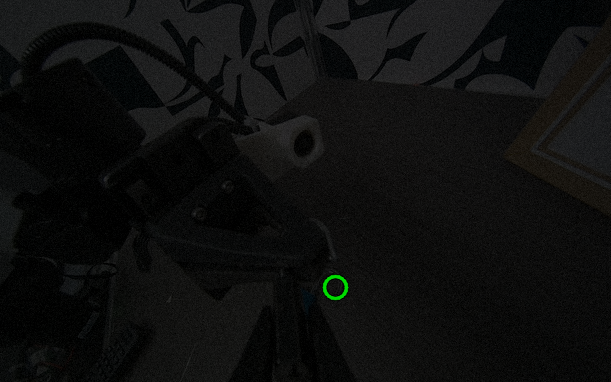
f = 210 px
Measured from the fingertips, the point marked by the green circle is 17 cm away.
